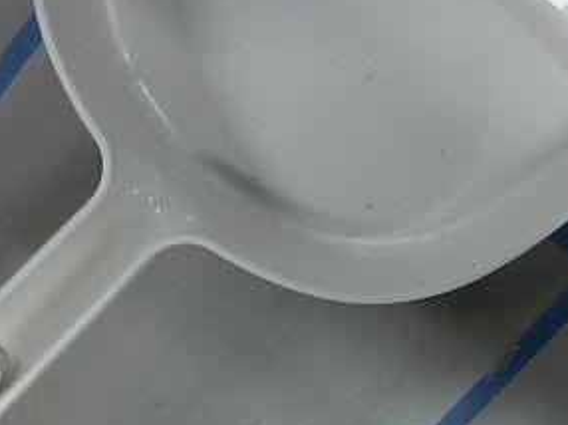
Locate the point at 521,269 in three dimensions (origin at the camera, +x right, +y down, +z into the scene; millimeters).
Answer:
(97, 23, 377)

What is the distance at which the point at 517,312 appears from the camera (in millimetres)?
381

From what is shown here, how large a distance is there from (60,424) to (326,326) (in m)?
0.125

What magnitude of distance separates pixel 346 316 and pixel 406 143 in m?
0.076

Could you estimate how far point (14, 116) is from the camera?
0.384 metres

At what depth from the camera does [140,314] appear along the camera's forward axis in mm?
390

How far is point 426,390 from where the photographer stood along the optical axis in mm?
387

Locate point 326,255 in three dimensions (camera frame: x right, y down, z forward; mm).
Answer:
(17, 17, 362)

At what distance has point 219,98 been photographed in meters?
0.368

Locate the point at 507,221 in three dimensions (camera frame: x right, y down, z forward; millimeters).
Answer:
(86, 4, 356)

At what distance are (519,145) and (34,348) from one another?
0.672 feet

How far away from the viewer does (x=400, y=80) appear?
0.363 m

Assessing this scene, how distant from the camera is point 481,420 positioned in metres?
0.387

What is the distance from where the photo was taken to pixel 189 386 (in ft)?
1.290

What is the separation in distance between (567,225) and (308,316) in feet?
0.362

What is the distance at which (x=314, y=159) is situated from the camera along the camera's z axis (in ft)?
1.208

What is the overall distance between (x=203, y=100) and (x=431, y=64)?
0.296 ft

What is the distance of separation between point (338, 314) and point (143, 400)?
93mm
